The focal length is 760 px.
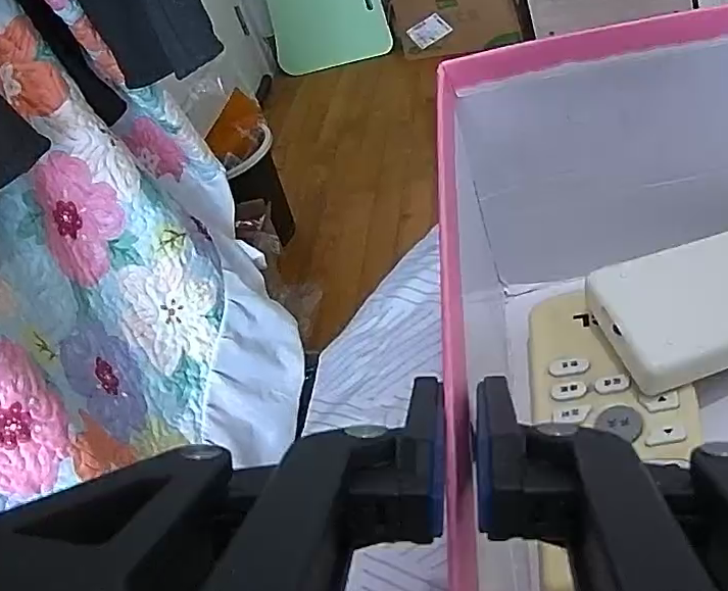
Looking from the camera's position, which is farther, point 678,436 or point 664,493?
point 678,436

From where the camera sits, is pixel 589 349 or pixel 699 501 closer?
pixel 699 501

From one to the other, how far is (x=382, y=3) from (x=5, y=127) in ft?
5.436

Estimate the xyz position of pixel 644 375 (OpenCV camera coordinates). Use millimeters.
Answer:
(90, 27, 235)

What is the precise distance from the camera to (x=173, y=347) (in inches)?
39.71

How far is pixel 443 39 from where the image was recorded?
209.5 cm

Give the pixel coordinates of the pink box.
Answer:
(455, 241)

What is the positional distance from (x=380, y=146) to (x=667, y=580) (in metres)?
1.875

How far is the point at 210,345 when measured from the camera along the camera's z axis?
105.3 centimetres

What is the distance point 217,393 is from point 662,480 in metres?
1.002

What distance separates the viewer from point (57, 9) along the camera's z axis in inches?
32.49

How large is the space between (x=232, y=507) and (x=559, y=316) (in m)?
0.211

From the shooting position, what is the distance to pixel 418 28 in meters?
2.102

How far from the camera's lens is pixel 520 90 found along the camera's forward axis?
259mm

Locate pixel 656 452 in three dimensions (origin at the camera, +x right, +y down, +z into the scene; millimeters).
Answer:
(90, 51, 224)

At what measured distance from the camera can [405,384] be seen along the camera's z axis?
299mm

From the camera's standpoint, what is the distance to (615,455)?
9.2 centimetres

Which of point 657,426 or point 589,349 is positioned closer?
point 657,426
